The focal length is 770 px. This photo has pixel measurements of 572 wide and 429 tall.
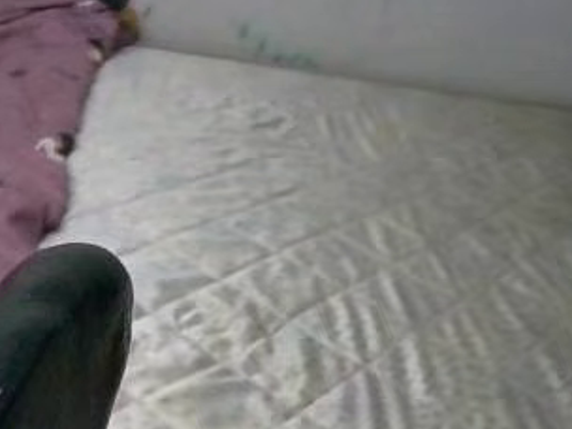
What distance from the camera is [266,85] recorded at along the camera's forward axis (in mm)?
1358

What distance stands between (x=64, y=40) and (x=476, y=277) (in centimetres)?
77.8

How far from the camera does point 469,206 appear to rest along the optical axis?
1069 mm

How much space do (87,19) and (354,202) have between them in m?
0.61

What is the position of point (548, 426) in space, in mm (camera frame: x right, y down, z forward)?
(239, 193, 675)

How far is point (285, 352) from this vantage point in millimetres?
708

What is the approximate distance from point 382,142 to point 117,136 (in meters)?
0.42

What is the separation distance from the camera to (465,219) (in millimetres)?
1029

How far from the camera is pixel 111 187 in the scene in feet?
3.07

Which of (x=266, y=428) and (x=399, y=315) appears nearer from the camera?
(x=266, y=428)

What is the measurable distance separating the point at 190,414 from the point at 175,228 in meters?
0.30

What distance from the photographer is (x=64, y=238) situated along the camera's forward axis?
2.677 feet

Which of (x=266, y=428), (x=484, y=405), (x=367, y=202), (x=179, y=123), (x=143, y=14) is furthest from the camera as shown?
(x=143, y=14)

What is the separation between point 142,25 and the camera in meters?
1.44

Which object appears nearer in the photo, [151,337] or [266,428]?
[266,428]

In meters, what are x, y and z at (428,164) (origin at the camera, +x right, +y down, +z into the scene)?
(0.221, -0.075, 1.177)

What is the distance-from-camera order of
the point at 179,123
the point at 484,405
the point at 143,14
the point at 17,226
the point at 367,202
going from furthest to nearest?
the point at 143,14 → the point at 179,123 → the point at 367,202 → the point at 17,226 → the point at 484,405

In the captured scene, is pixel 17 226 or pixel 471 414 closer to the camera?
pixel 471 414

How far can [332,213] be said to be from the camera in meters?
0.97

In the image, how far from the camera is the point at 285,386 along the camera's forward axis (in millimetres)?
665

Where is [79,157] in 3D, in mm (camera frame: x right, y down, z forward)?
(-259, -71, 986)

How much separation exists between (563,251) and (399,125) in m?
0.41

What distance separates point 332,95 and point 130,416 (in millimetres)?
888
